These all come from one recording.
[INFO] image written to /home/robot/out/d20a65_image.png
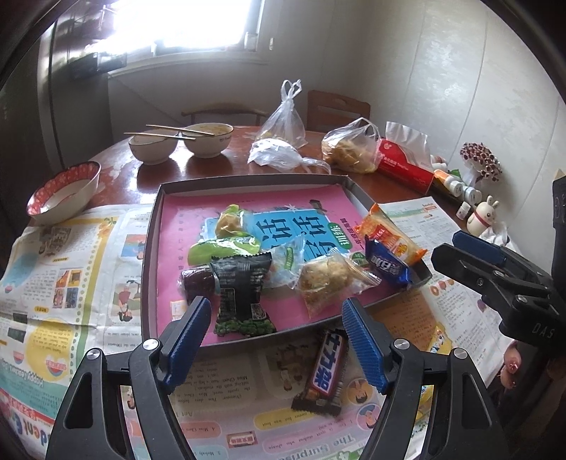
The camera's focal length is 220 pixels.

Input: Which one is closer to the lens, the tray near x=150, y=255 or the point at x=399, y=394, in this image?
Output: point at x=399, y=394
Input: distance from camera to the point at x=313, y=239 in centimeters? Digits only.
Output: 27.0
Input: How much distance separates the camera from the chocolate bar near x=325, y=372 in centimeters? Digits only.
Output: 15.0
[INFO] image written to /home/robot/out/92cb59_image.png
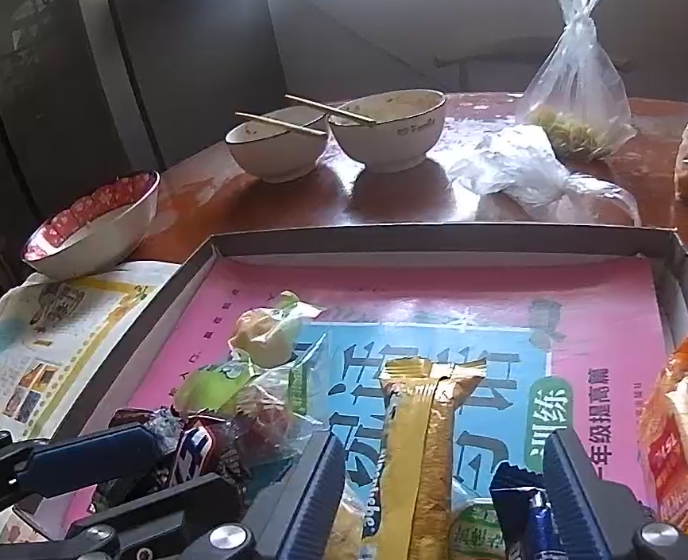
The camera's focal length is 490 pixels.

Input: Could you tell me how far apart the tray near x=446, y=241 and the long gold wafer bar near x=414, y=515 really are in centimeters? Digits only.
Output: 18.5
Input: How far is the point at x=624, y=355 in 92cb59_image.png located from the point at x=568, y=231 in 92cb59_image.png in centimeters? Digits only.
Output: 8.1
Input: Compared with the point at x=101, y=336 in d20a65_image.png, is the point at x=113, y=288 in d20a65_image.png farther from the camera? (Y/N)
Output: Y
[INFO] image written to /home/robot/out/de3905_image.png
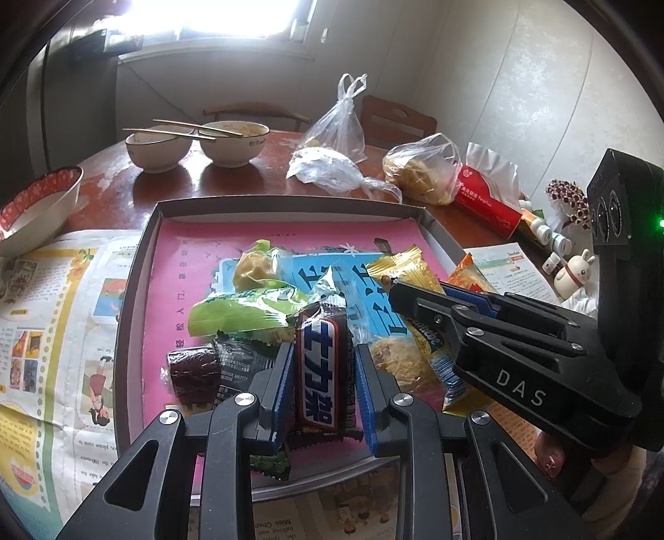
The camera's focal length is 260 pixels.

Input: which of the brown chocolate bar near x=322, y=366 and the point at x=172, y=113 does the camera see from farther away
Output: point at x=172, y=113
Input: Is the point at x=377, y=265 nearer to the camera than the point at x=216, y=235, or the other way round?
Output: point at x=377, y=265
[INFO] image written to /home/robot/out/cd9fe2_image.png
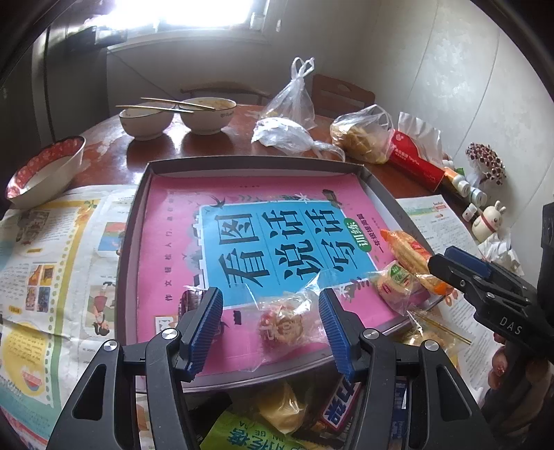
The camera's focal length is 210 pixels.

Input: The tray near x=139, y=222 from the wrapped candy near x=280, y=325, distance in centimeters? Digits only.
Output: 15.1
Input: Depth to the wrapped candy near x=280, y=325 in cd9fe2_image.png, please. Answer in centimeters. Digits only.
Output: 12.1
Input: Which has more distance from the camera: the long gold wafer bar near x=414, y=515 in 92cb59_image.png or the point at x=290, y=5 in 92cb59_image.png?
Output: point at x=290, y=5 in 92cb59_image.png
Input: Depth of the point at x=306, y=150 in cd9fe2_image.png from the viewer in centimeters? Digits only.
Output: 32.2
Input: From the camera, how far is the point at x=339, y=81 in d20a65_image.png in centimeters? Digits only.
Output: 111.4
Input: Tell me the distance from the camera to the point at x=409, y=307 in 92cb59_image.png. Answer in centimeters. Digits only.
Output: 26.6
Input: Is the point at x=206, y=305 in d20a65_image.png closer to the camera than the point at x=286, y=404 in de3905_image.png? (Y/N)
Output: N
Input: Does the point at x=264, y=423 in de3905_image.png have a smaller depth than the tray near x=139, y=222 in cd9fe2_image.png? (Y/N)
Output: Y
